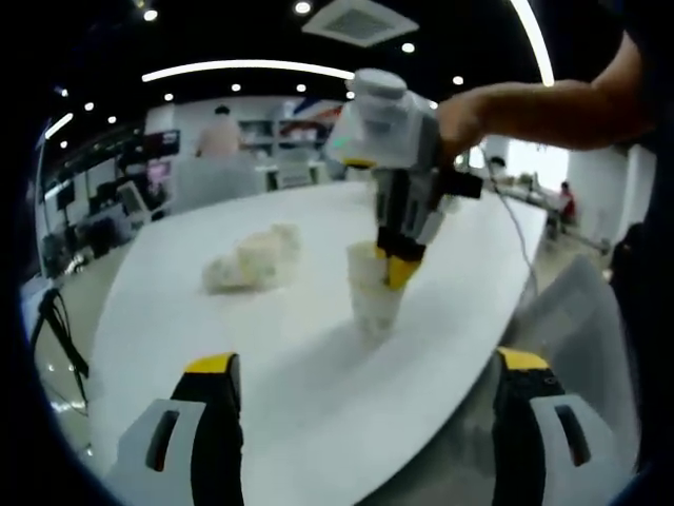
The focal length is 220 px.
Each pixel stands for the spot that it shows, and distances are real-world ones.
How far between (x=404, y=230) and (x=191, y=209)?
115.1 cm

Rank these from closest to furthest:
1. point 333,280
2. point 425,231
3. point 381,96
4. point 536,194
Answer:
point 381,96
point 425,231
point 333,280
point 536,194

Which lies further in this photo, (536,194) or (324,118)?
(324,118)

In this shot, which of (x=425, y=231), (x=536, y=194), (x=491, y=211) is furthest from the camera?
(x=536, y=194)

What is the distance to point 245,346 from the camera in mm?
251

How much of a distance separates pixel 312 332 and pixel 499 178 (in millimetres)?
4038

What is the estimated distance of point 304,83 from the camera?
4254mm

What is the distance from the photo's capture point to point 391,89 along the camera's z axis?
0.119m

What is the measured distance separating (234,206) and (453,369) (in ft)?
3.385

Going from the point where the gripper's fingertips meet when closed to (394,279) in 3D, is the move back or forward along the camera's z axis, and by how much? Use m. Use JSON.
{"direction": "forward", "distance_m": 0.101}

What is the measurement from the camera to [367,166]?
167mm

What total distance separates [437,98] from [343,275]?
628.9 cm

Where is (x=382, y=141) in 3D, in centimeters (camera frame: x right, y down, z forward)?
(1.5, -8.1, 13.9)

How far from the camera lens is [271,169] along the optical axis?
265.5 cm

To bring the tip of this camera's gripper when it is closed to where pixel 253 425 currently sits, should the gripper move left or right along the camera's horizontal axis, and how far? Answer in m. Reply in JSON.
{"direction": "left", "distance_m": 0.104}

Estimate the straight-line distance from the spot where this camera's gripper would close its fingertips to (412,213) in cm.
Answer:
12.3

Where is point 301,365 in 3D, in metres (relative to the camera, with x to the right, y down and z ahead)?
(-0.069, 0.124, 0.237)

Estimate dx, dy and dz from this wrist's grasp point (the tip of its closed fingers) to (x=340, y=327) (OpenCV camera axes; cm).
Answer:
(-2.5, 4.3, 17.5)

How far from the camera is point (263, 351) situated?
0.813ft

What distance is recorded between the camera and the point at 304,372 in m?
0.228

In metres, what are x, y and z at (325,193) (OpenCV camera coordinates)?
(-0.175, -0.335, 1.099)

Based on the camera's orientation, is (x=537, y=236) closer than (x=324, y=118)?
Yes

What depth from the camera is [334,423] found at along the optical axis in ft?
0.575

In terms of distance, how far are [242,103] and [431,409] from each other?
226.68 inches

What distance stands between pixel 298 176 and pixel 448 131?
3050mm

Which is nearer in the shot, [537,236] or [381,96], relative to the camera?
[381,96]

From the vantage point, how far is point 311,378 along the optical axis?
22.2cm
